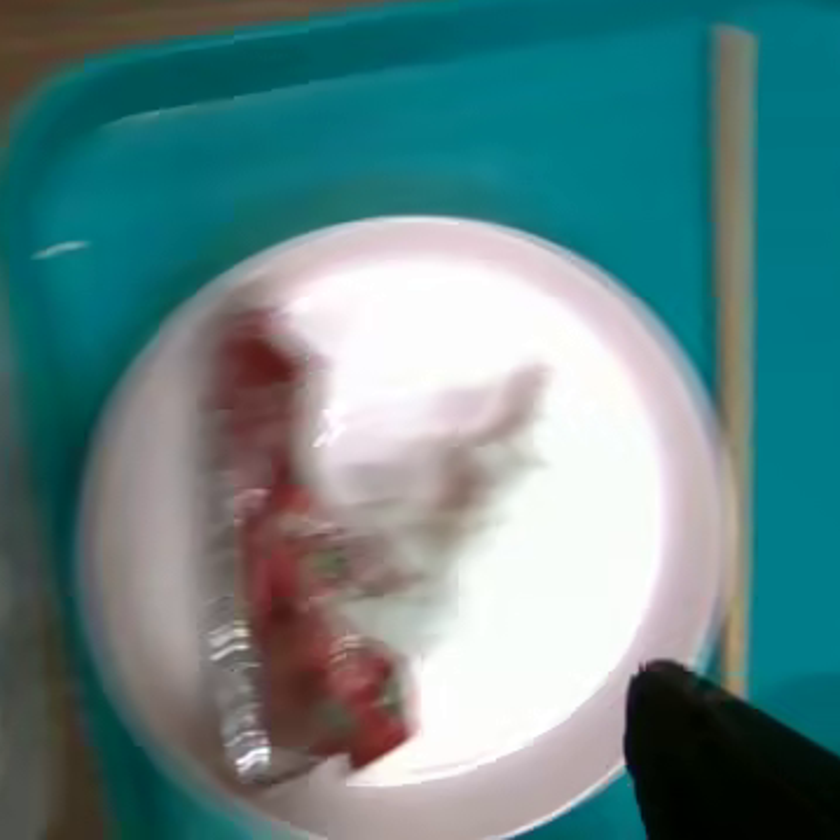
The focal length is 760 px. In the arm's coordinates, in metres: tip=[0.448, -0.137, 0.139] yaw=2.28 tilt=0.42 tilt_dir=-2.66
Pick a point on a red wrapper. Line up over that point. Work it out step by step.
Red wrapper: at (305, 567)
Going straight down, the gripper lands at: (264, 519)
Error right in the picture ≈ 0.012 m
Error up in the picture ≈ -0.014 m
Picture right, in the arm's axes = (cos(yaw), sin(yaw)) = (cos(2.28), sin(2.28)) = (-0.651, 0.759)
Picture up, in the arm's axes = (-sin(yaw), cos(yaw)) = (-0.759, -0.651)
Move = error right * picture right + error up * picture up = 0.012 * (-0.651, 0.759) + (-0.014) * (-0.759, -0.651) = (0.003, 0.018) m
Target = tip + move = (0.448, -0.137) + (0.003, 0.018) = (0.451, -0.119) m
Length of the move = sqrt(0.003^2 + 0.018^2) = 0.018 m
Lined up already (within 0.02 m)? 0.018 < 0.02, so yes
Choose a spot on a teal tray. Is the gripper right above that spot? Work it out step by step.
Teal tray: at (508, 113)
Going straight down, the gripper lands at: (264, 519)
Error right in the picture ≈ 0.075 m
Error up in the picture ≈ 0.123 m
Picture right, in the arm's axes = (cos(yaw), sin(yaw)) = (cos(2.28), sin(2.28)) = (-0.651, 0.759)
Picture up, in the arm's axes = (-sin(yaw), cos(yaw)) = (-0.759, -0.651)
Move = error right * picture right + error up * picture up = 0.075 * (-0.651, 0.759) + 0.123 * (-0.759, -0.651) = (-0.142, -0.023) m
Target = tip + move = (0.448, -0.137) + (-0.142, -0.023) = (0.306, -0.160) m
Length of the move = sqrt((-0.142)^2 + (-0.023)^2) = 0.144 m
Lined up (within 0.02 m)? 0.144 >= 0.02, so no
